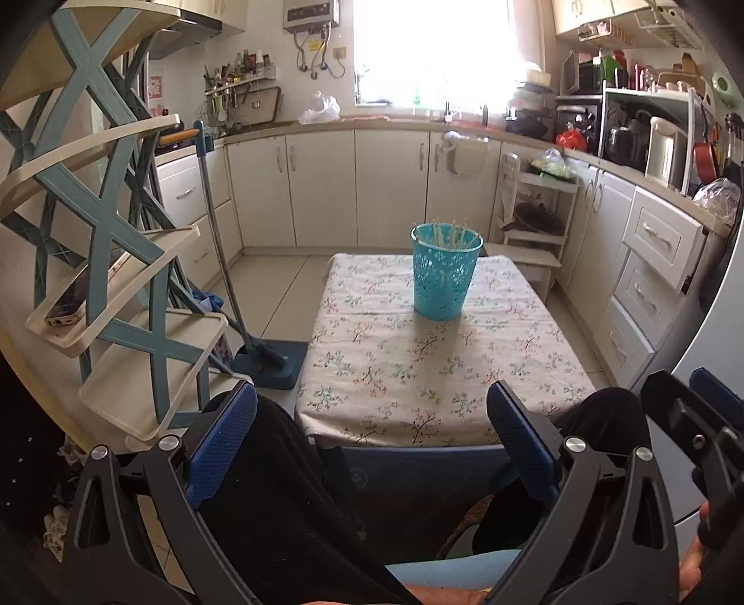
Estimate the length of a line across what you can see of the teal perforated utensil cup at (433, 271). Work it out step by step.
Physical size ≈ 10.9 cm
Opposite edges: (413, 269), (471, 277)
Apparent size = √((471 - 413)² + (277 - 269)²) = 59 px
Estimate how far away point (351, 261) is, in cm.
75.3
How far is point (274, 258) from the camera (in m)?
1.700
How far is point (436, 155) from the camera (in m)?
1.276
